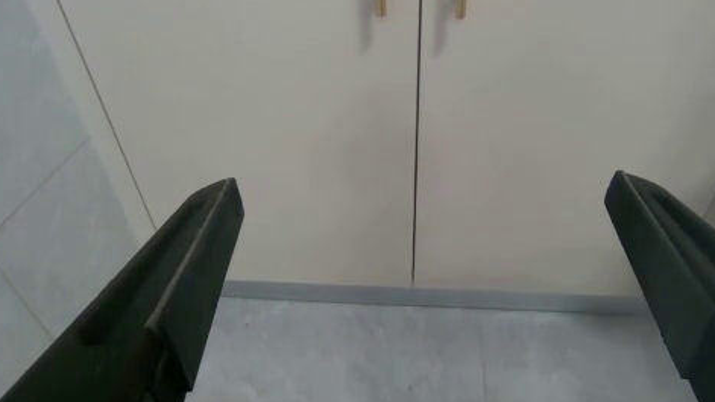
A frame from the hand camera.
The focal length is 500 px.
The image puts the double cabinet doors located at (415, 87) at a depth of 59 centimeters.
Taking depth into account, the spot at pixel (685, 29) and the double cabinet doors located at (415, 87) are 30 centimeters apart.
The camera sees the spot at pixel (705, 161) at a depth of 60 centimeters.
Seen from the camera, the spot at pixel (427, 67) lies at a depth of 57 centimeters.
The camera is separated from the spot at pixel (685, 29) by 51 centimeters.
